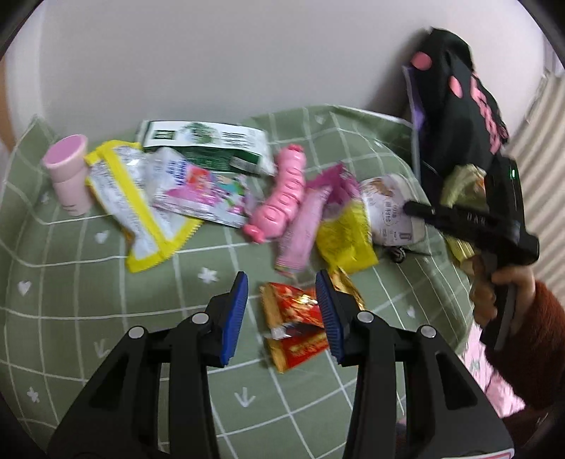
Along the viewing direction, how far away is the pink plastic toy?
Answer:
21.6 cm.
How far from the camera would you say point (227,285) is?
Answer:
16.9 cm.
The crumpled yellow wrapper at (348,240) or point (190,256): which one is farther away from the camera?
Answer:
The crumpled yellow wrapper at (348,240).
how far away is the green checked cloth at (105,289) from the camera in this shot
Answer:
12.6 cm.
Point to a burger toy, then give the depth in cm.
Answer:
The camera can't see the burger toy from here.
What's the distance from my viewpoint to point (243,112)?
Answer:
26.8 cm.
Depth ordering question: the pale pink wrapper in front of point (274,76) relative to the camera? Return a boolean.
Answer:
True
